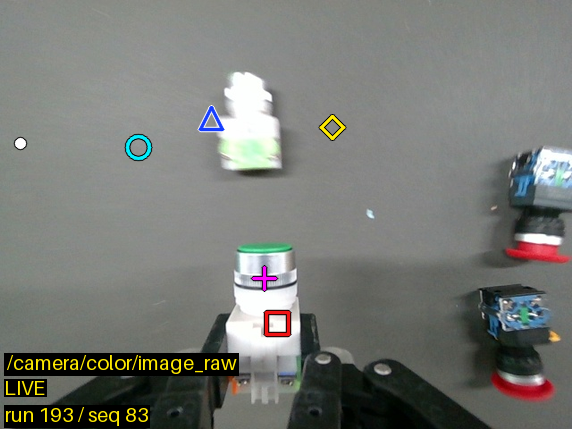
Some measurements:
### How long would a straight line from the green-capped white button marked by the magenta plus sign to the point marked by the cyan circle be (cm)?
approx. 17.7 centimeters

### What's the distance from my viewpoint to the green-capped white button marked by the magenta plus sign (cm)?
approx. 14.6 centimeters

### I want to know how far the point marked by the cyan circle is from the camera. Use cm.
approx. 26.4 centimeters

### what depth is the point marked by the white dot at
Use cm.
approx. 26.3 centimeters

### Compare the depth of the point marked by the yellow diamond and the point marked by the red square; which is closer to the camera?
the point marked by the red square

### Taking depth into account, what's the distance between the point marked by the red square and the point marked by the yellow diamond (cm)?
approx. 17.0 centimeters

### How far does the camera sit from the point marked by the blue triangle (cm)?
approx. 26.2 centimeters

